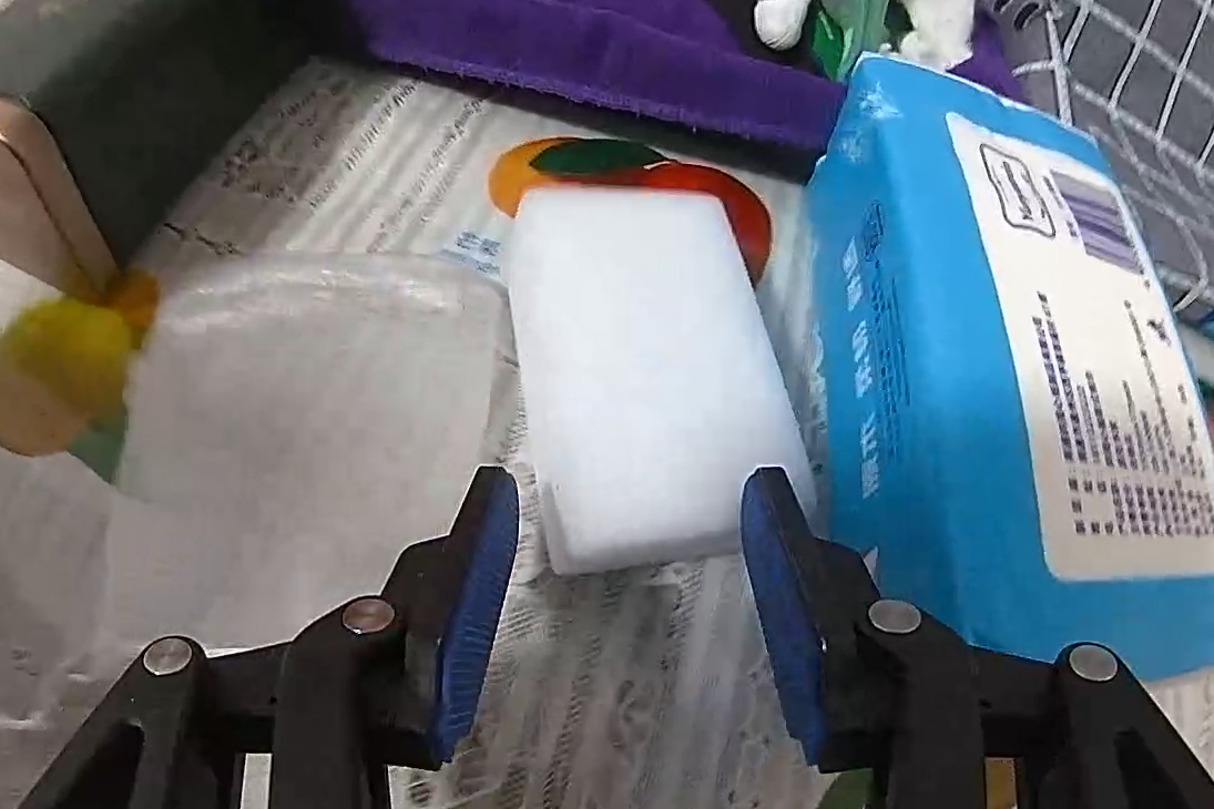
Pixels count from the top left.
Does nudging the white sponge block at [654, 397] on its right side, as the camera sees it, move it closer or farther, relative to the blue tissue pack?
farther
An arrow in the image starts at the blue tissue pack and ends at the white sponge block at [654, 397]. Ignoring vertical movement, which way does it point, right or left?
left
